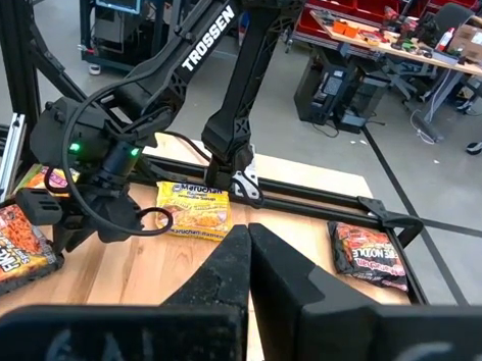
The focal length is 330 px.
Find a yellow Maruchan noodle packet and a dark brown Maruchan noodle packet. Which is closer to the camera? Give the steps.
Yellow Maruchan noodle packet: pixel (196, 203), depth ~ 60.4 cm
Dark brown Maruchan noodle packet: pixel (3, 256), depth ~ 44.1 cm
Compare the depths: 44.1 < 60.4
Closer: dark brown Maruchan noodle packet
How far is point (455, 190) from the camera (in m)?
2.608
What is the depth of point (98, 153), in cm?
39.9
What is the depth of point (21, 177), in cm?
58.9
